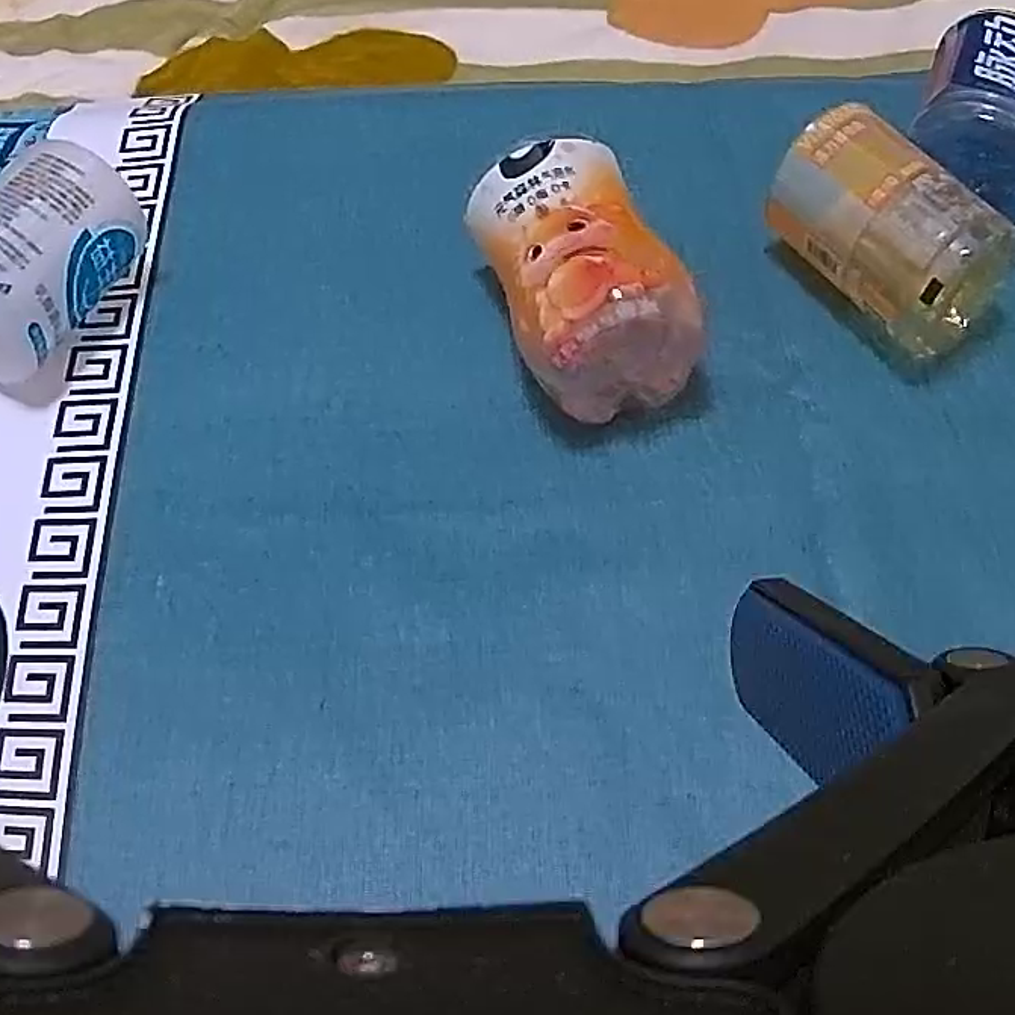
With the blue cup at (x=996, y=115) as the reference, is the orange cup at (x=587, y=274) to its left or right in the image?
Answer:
Left
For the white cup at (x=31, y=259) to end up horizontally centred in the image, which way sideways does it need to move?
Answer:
Right
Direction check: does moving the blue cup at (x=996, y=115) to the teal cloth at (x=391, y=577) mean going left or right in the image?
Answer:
Left
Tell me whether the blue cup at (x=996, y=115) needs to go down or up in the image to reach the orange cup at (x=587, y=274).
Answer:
Down
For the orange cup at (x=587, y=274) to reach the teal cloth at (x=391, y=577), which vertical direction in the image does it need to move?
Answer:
Down
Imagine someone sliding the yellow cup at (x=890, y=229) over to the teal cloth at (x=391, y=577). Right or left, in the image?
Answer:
Left
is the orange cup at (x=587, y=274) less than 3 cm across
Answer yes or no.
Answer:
No
